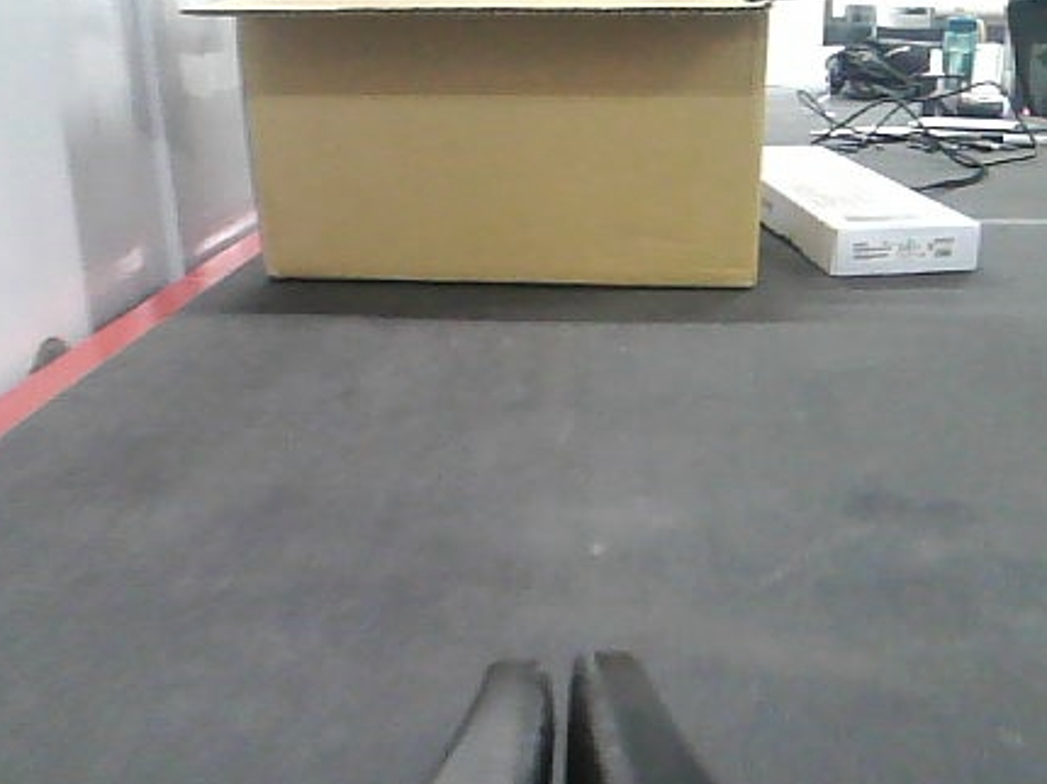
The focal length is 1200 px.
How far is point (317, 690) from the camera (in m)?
0.46
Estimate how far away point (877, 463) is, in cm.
67.5
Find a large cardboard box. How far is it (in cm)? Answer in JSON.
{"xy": [439, 137], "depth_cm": 103.5}
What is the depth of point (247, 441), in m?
0.72
